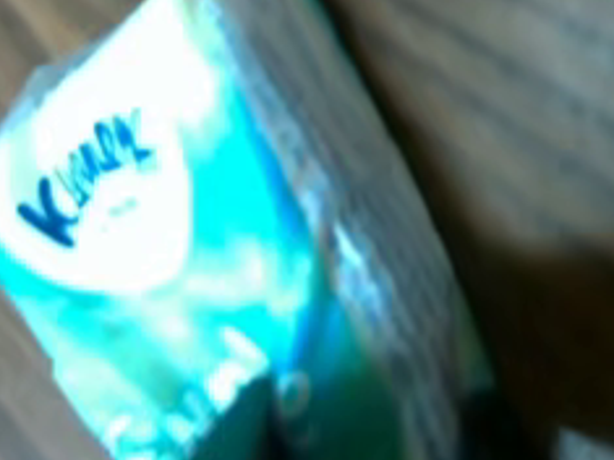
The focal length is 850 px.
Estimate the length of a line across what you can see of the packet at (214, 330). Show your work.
Real size ~ 5.0 cm
Endpoints: (72, 404), (430, 220)
Size in pixels = sqrt((430 - 72)**2 + (404 - 220)**2) = 403 px
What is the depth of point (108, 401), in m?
0.101
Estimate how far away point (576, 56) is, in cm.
9.1
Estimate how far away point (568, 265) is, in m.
0.096
